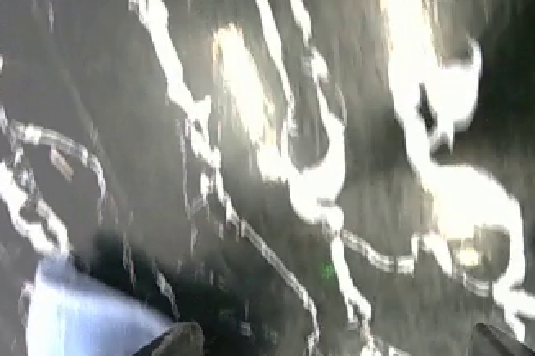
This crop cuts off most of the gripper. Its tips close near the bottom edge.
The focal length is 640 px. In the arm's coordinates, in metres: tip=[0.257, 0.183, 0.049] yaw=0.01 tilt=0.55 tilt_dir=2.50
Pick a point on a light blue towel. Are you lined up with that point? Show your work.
Light blue towel: at (85, 327)
Spot straight below the gripper: (398, 257)
Gap right in the image ≈ -0.116 m
Gap up in the image ≈ -0.052 m
Image right, in the arm's axes = (cos(yaw), sin(yaw)) = (cos(0.01), sin(0.01)) = (1.000, 0.010)
Image up, in the arm's axes = (-sin(yaw), cos(yaw)) = (-0.010, 1.000)
Move = gap right * image right + gap up * image up = -0.116 * (1.000, 0.010) + (-0.052) * (-0.010, 1.000) = (-0.115, -0.053) m
Goal = tip + move = (0.257, 0.183) + (-0.115, -0.053) = (0.142, 0.130) m
Length of the move = sqrt((-0.115)^2 + (-0.053)^2) = 0.127 m
Lined up (within 0.02 m)? 0.127 >= 0.02, so no
